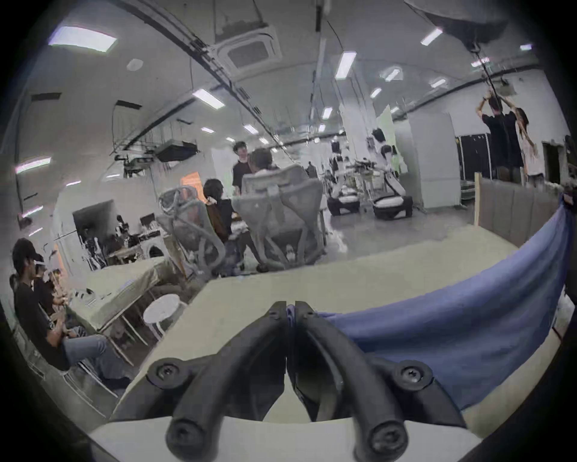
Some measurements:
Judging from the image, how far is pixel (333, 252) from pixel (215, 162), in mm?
approx. 6051 millimeters
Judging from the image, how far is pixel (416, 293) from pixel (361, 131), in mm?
approx. 5784 millimeters
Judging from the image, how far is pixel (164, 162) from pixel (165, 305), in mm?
approx. 7431 millimeters
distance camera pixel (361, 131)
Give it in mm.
approx. 4708 millimeters
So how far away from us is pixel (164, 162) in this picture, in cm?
approx. 566.6 centimeters
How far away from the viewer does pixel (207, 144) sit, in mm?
approx. 6499 millimeters
